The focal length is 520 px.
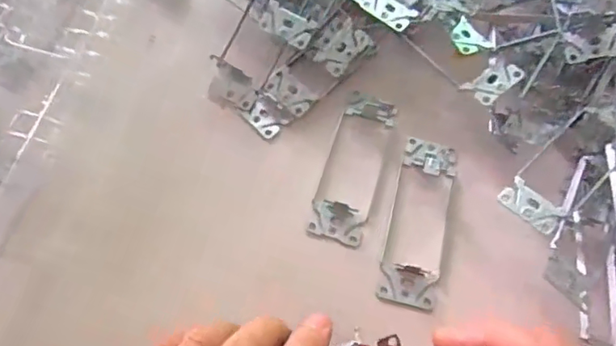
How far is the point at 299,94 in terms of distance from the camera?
34.3 cm

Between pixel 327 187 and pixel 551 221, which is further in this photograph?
pixel 327 187

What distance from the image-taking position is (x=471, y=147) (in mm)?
340

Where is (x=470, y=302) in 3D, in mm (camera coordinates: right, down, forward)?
(90, 72, 290)

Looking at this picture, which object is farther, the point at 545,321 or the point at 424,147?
the point at 424,147

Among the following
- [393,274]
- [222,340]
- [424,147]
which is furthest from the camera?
[424,147]

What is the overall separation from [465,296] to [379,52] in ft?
0.56

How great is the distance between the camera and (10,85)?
323mm

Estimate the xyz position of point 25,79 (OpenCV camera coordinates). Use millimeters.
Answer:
(-177, -59, 327)

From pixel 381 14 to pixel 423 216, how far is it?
0.13 m

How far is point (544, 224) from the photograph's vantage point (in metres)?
0.28

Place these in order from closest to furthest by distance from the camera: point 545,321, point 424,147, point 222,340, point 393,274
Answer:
point 222,340
point 545,321
point 393,274
point 424,147

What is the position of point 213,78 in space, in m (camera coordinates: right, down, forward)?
(-0.064, -0.064, 0.352)

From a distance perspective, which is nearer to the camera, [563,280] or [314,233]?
[563,280]

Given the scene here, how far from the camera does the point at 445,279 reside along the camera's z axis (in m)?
0.30

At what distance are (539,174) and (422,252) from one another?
95mm

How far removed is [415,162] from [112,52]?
218 mm

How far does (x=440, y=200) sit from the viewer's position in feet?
1.05

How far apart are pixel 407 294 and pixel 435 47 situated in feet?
0.55

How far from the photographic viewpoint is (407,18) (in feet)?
1.06

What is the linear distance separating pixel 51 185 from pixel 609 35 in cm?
34.4

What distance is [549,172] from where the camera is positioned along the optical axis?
32.9 centimetres

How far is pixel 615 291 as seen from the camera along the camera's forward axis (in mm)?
296
